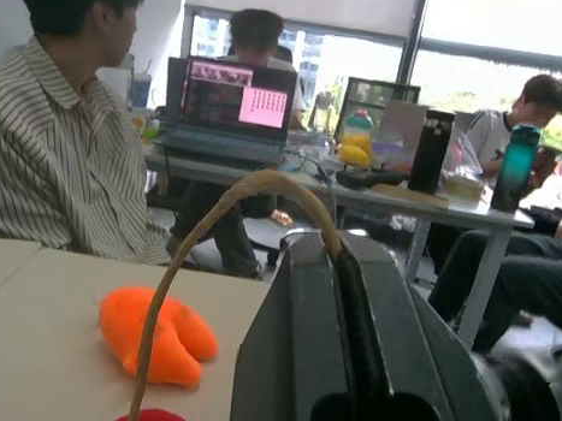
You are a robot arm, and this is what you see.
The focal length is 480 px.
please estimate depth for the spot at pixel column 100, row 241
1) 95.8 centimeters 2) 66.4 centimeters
1
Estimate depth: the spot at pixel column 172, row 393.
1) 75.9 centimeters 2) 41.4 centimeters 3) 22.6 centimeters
2
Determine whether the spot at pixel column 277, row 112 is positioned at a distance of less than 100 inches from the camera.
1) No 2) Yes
2
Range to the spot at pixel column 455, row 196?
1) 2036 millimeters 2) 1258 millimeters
2
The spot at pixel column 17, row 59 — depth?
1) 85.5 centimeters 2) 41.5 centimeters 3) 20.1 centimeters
1
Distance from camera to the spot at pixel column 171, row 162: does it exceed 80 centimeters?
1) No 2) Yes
2
